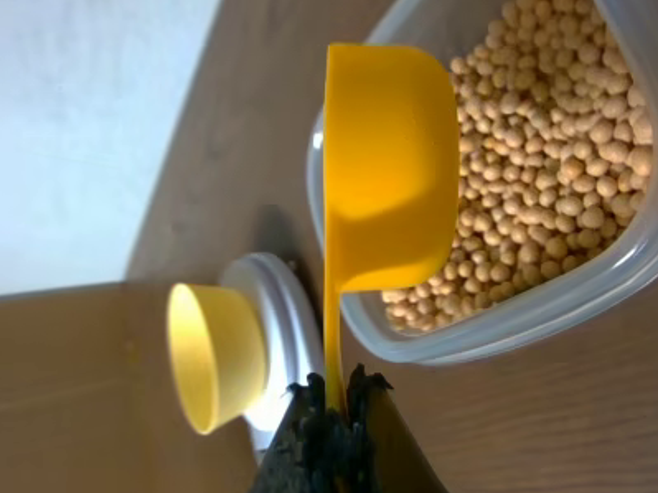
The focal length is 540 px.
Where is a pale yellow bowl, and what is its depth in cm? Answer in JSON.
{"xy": [218, 353], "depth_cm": 37.6}
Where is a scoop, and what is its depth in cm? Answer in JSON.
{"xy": [401, 160], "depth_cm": 10.9}
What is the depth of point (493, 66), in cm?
19.8
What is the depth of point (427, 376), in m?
0.305
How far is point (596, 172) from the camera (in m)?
0.161
